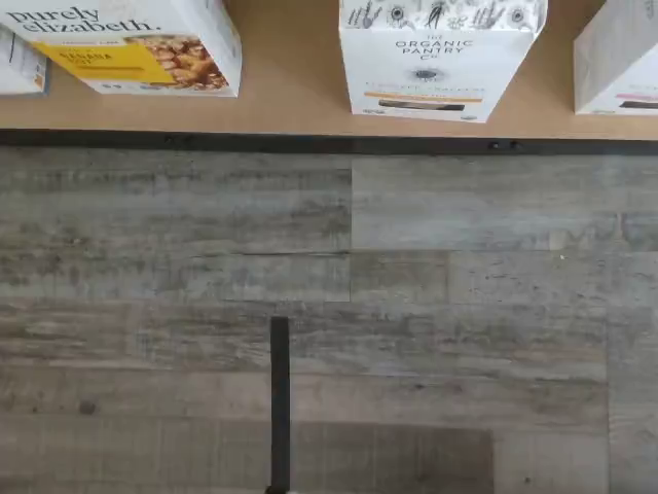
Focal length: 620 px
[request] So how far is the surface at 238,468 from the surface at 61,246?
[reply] 29.1cm.
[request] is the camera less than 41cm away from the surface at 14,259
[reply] No.
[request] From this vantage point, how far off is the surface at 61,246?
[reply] 64.7cm.
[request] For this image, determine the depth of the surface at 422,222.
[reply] 62.2cm.
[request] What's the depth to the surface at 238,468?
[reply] 62.0cm.
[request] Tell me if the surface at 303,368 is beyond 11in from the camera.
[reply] Yes.
